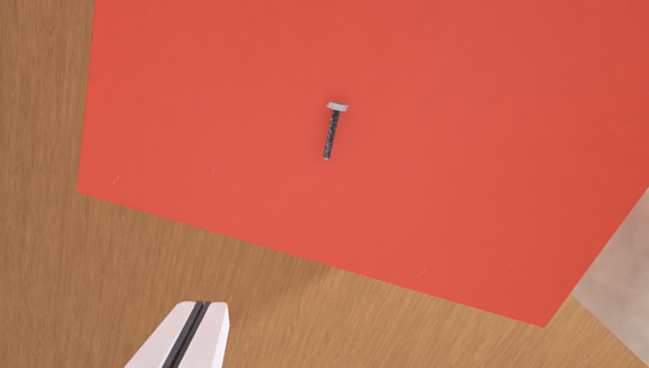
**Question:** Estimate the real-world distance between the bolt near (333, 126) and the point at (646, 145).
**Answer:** 32.2 cm

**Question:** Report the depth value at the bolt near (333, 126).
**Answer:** 31.5 cm

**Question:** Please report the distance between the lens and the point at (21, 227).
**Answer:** 108.5 cm

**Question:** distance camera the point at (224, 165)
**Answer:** 34.2 cm

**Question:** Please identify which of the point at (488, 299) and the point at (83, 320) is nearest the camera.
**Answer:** the point at (488, 299)

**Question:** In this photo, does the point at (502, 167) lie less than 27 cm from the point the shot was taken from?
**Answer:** nope

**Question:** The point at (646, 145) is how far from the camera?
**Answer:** 34.0 cm

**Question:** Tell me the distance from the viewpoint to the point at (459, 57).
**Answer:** 30.8 cm

